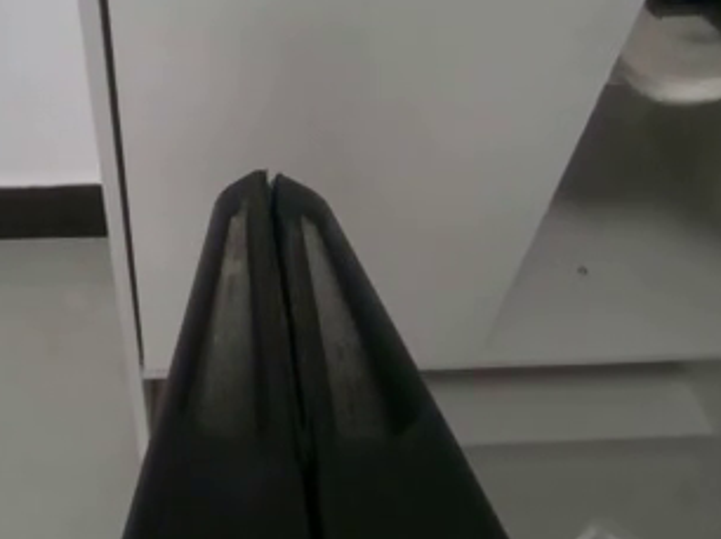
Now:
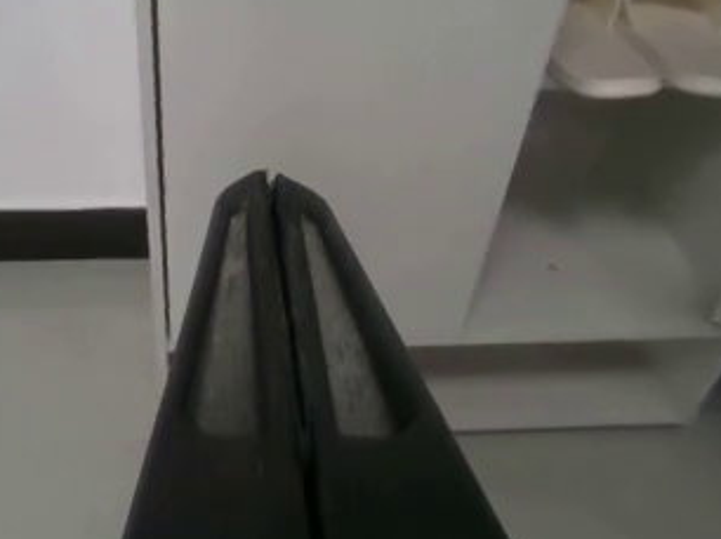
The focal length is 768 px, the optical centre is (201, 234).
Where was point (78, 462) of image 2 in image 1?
[47, 483]
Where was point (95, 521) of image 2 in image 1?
out of view
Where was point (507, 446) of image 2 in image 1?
[523, 464]
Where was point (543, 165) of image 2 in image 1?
[580, 146]
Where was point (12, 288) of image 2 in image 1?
out of view
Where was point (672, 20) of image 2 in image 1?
out of view
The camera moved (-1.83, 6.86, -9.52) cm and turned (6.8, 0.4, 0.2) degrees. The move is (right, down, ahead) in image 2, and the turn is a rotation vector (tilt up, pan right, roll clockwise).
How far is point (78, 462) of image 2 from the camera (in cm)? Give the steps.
In image 1: (47, 483)
Lens distortion: small
Without the rotation = (47, 483) rotated by (-6.8, -0.4, -0.2) degrees = (35, 589)
Parallax in y = 589 - 462 = 127 px
Pixels from centre = 589 - 234 = 355 px
Depth = (focal length * move down - pixels from centre * move ahead) / parallax = (768 * 6.86 - 355 * (-9.52)) / 127 = (5268.48 - (-3379.6)) / 127 = 8648.08 / 127 = 68.1 cm
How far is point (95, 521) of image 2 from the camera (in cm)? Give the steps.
In image 1: out of view, so can't triangulate
Estimated depth ≈ 64.1 cm
